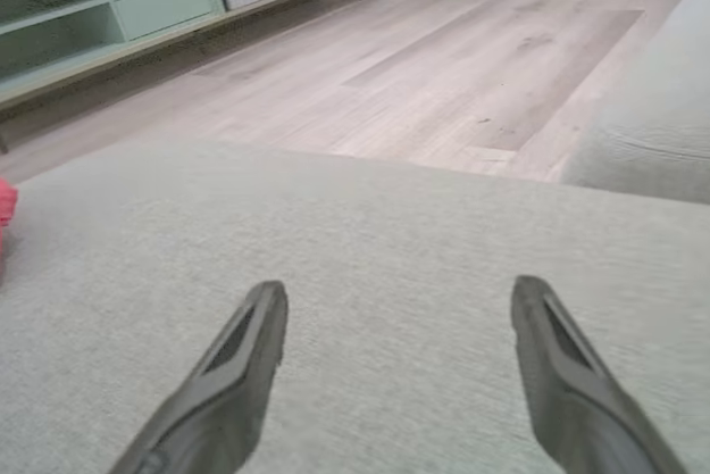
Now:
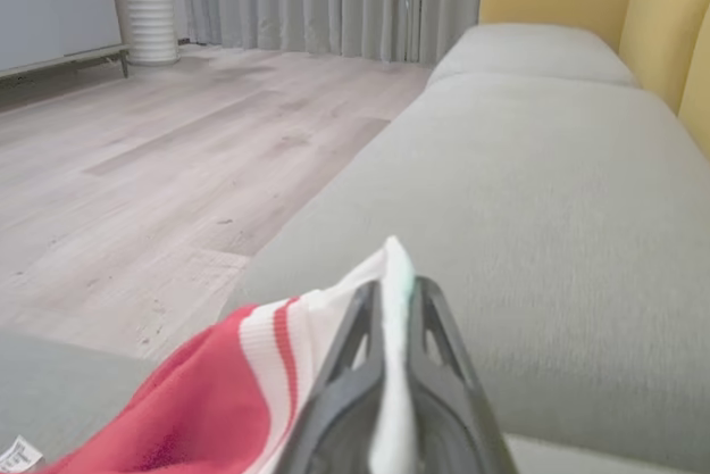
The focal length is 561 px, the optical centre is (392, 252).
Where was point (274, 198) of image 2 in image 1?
[530, 95]
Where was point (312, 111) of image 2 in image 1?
[552, 11]
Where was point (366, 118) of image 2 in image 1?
[614, 12]
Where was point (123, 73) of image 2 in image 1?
out of view
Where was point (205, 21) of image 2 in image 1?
out of view
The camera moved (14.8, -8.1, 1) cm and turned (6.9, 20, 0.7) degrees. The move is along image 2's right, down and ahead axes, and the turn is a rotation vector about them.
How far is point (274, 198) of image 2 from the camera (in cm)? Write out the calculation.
In image 1: (530, 95)
Lens distortion: small
Corrected for the turn = (530, 95) rotated by (-6.9, -20, -0.7) degrees = (329, 169)
Disparity in x = 329 - 274 = 55 px
Pixels from centre = 329 - 392 = -63 px
Depth = (focal length · move right - pixels from centre · move ahead) / disparity = (561 · 14.8 - (-63) · 1) / 55 = (8302.8 - (-63)) / 55 = 8365.8 / 55 = 152.1 cm
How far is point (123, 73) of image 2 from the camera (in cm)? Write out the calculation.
In image 1: out of view, so can't triangulate
Estimated depth ≈ 286.9 cm
